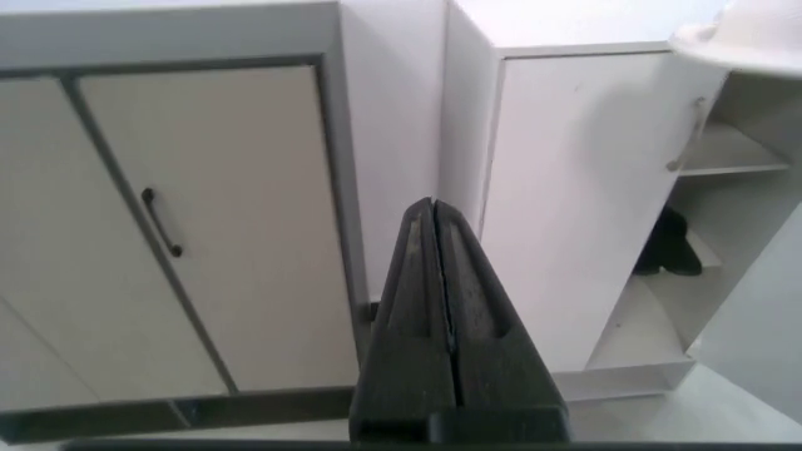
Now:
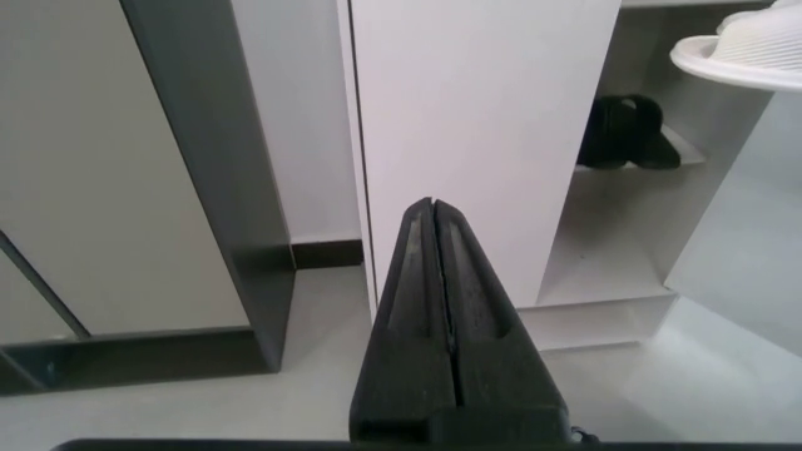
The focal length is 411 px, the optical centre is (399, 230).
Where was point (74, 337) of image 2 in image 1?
[227, 392]
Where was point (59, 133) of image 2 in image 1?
[266, 270]
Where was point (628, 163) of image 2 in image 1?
[661, 268]
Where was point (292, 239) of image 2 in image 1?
[372, 298]
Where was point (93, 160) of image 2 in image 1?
[283, 285]
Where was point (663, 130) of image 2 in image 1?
[688, 238]
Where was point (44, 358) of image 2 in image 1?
[193, 404]
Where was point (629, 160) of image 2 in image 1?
[662, 266]
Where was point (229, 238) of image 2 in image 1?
[359, 326]
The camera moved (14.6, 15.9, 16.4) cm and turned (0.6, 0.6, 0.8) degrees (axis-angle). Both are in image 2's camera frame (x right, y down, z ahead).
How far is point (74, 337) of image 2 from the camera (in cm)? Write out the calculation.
Match in image 1: (227, 392)
Lens distortion: small
Corrected for the turn = (227, 392) rotated by (-0.6, -0.6, -0.8) degrees = (224, 400)
Parallax in x = 224 - 74 = 150 px
Pixels from centre = 224 - 399 = -175 px
Depth = (focal length * move right - pixels from centre * move ahead) / parallax = (411 * 14.6 - (-175) * 16.4) / 150 = (6000.6 - (-2870)) / 150 = 8870.6 / 150 = 59.1 cm
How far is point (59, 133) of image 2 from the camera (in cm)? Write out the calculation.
Match in image 1: (266, 270)
Lens distortion: small
Corrected for the turn = (266, 270) rotated by (-0.6, -0.6, -0.8) degrees = (262, 276)
Parallax in x = 262 - 59 = 203 px
Pixels from centre = 262 - 399 = -137 px
Depth = (focal length * move right - pixels from centre * move ahead) / parallax = (411 * 14.6 - (-137) * 16.4) / 203 = (6000.6 - (-2246.8)) / 203 = 8247.4 / 203 = 40.6 cm
